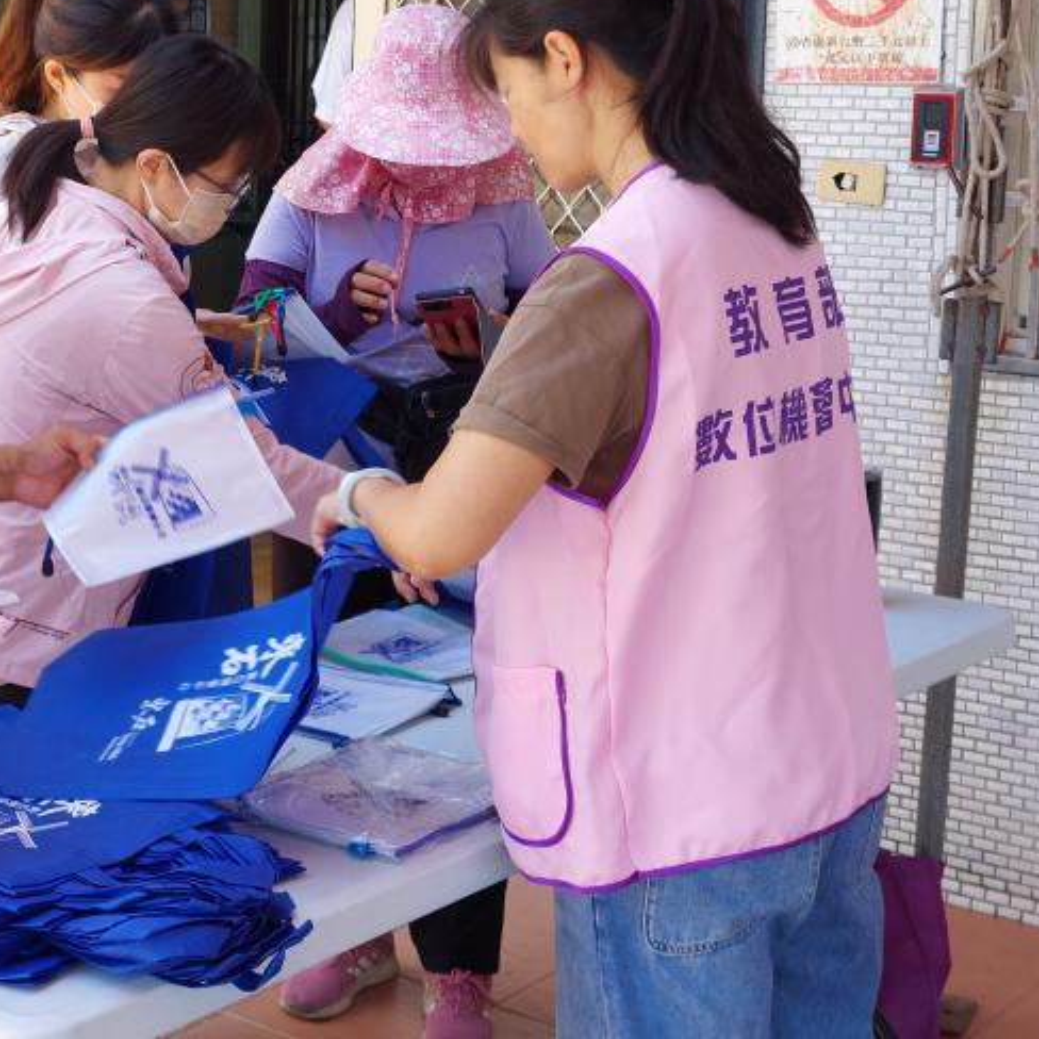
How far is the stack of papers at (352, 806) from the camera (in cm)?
208.8
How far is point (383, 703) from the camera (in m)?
2.414
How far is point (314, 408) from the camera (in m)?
2.869
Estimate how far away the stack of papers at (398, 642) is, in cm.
267.2
